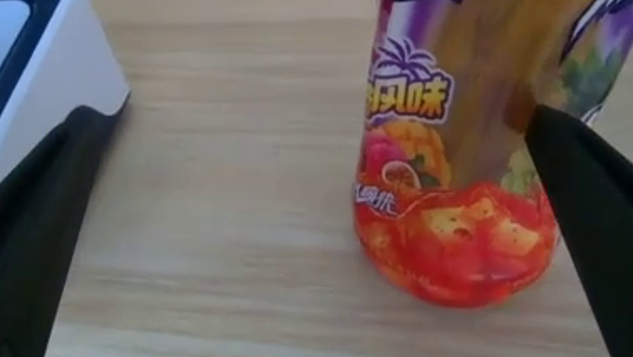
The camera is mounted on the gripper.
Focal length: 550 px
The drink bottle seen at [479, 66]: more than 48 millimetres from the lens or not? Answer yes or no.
Yes

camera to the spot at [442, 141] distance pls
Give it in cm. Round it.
About 14 centimetres

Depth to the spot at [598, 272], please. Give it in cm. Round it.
About 10 centimetres

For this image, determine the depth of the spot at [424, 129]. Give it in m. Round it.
About 0.14 metres

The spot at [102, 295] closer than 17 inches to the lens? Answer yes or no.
Yes

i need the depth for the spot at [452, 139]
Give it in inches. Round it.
About 5 inches

